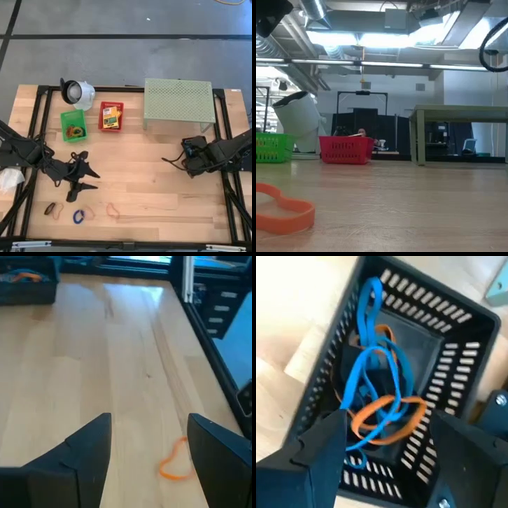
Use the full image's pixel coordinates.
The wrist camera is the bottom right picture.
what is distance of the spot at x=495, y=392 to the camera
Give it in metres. Around 0.211 m.
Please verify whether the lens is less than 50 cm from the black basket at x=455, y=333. Yes.
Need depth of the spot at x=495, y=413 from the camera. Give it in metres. Around 0.211 m.
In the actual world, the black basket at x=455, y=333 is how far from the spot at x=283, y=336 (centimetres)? Around 14.5 cm.
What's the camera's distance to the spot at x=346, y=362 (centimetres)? Around 16.5 cm.
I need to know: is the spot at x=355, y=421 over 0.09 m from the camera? Yes.
